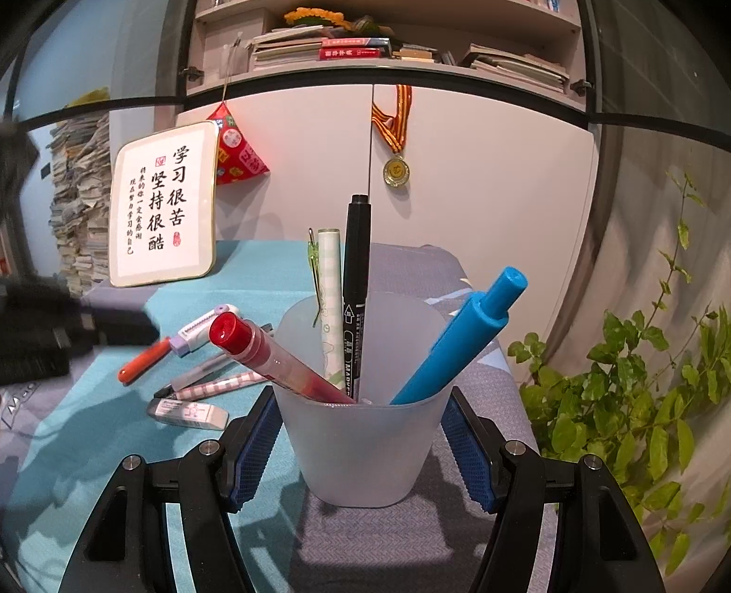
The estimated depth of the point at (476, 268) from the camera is 64.0 cm.
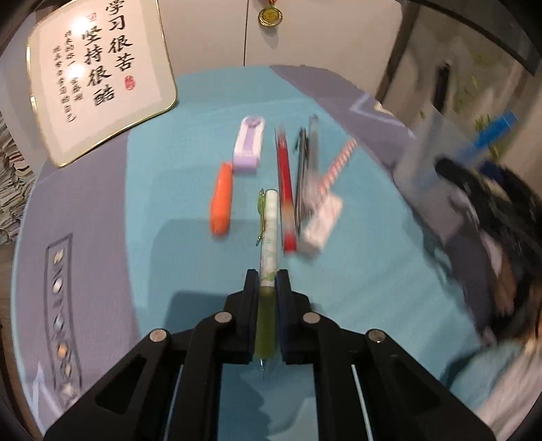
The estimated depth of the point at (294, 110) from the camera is 24.3 cm.
